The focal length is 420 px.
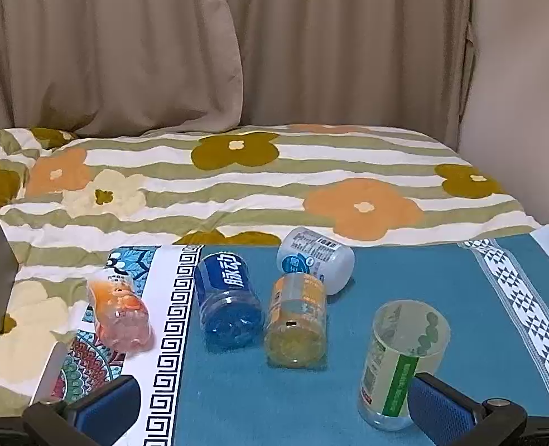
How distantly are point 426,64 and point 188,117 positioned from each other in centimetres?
93.4

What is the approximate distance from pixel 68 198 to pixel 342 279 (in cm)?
89.1

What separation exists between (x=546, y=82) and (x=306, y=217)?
0.850 metres

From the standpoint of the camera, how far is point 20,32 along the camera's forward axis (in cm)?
120.7

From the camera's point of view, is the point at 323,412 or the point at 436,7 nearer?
the point at 323,412

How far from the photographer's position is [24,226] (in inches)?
37.21

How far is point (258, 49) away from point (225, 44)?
0.192m

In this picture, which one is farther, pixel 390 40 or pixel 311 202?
pixel 390 40

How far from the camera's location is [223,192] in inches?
41.74

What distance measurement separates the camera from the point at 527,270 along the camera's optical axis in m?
0.523

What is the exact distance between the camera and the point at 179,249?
0.553m

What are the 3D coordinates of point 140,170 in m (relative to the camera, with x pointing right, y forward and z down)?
(-0.386, 1.169, -0.159)

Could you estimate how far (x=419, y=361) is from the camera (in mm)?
274

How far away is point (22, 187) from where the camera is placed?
3.801 feet

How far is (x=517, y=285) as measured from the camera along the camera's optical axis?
49.7cm

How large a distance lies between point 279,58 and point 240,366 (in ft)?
4.270

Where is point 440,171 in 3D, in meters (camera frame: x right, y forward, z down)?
(0.501, 1.195, -0.168)

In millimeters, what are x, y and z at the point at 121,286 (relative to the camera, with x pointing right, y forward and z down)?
(-159, 411, 63)

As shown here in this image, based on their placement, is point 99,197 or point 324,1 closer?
point 99,197

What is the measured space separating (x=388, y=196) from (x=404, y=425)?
788 millimetres

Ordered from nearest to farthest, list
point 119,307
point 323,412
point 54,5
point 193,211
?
point 323,412 → point 119,307 → point 193,211 → point 54,5

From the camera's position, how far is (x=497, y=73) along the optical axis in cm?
123.0

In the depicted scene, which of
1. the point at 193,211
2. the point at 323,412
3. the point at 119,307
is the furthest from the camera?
the point at 193,211
